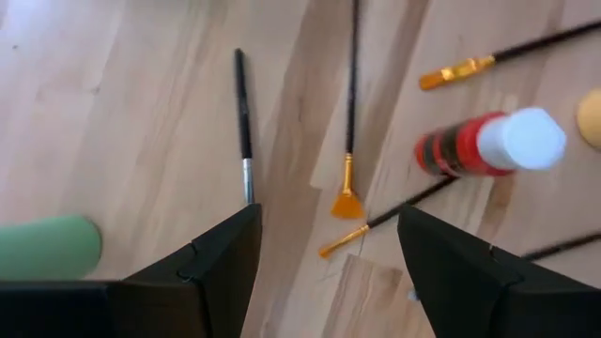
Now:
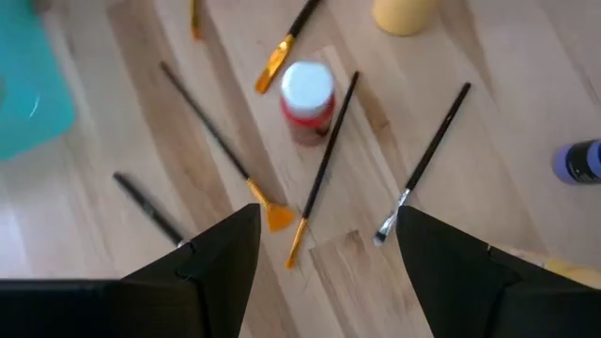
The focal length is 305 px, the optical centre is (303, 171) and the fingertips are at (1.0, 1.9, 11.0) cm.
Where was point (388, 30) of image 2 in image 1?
[582, 133]
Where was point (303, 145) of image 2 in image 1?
[419, 164]
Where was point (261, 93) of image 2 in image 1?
[422, 88]
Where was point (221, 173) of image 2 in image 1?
[330, 125]
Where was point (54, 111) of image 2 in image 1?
out of view
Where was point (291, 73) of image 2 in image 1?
[524, 118]
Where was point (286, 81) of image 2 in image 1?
[513, 121]
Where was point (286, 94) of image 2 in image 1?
[502, 132]
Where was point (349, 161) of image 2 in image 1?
[445, 211]
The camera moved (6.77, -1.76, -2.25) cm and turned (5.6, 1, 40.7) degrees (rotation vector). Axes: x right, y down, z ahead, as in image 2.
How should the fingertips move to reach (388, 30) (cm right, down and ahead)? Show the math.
Same point in image 1: (582, 133)
Lens distortion: small
With the camera's turn undone = (582, 133) rotated by (-5.6, -1, -40.7) degrees = (486, -1)
Disparity in x = 486 - 388 = 98 px
Pixels from centre = 486 - 303 = 183 px
Depth = (focal length * move right - pixels from centre * move ahead) / disparity = (305 * 6.77 - 183 * (-2.25)) / 98 = (2064.85 - (-411.75)) / 98 = 2476.6 / 98 = 25.3 cm
Right of the camera ~ 7.1 cm
Down from the camera ~ -11.8 cm
Offset = (right, down, depth) - fingertips = (7.1, -11.8, 25.3) - (1.0, 1.9, 11.0) = (6.1, -13.7, 14.3) cm
Between the fingers? no
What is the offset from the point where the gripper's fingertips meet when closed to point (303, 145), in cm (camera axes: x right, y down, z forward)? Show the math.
Same point in image 1: (419, 164)
Lens distortion: small
With the camera's turn undone = (419, 164) rotated by (-5.6, -1, -40.7) degrees = (390, 120)
Disparity in x = 390 - 303 = 87 px
Pixels from centre = 390 - 303 = 87 px
Depth = (focal length * move right - pixels from centre * move ahead) / disparity = (305 * 6.77 - 87 * (-2.25)) / 87 = (2064.85 - (-195.75)) / 87 = 2260.6 / 87 = 26.0 cm
Right of the camera = (x - centre x) * depth / focal length = (303 - 303) * 26.0 / 305 = 0.0 cm
Down from the camera = (y - centre y) * depth / focal length = (145 - 171) * 26.0 / 305 = -2.2 cm
Offset = (right, down, depth) - fingertips = (0.0, -2.2, 26.0) - (1.0, 1.9, 11.0) = (-1.0, -4.1, 15.0) cm
Between the fingers? no
